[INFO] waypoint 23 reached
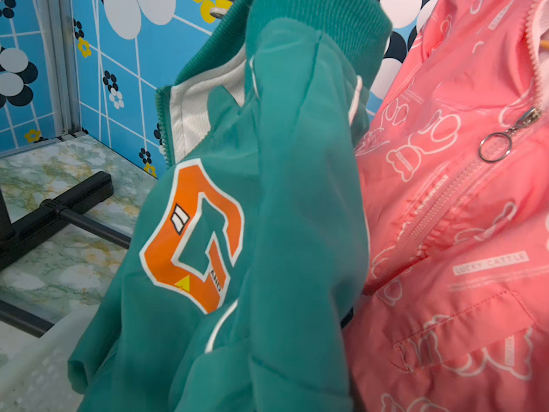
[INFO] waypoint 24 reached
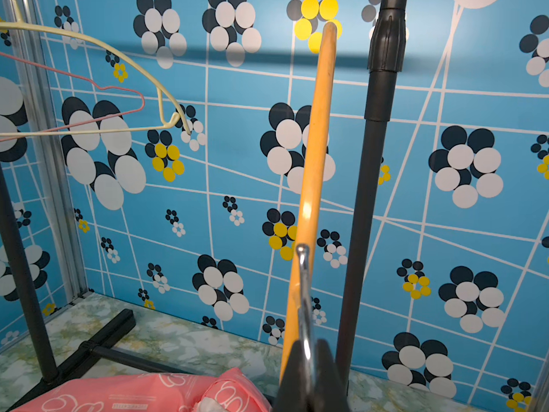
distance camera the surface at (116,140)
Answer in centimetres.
75.0 cm

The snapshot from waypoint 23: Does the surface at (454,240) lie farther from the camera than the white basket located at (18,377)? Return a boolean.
false

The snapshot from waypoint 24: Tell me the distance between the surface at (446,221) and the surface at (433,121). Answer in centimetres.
18.0 cm

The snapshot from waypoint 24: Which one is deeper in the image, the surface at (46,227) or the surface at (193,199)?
the surface at (46,227)

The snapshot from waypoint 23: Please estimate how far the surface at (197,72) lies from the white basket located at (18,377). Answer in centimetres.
32.9 cm

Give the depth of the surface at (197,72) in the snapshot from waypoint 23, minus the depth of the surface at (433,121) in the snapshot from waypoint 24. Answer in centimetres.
-31.3 cm

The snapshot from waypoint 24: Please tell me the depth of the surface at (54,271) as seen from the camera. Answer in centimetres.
89.5 cm

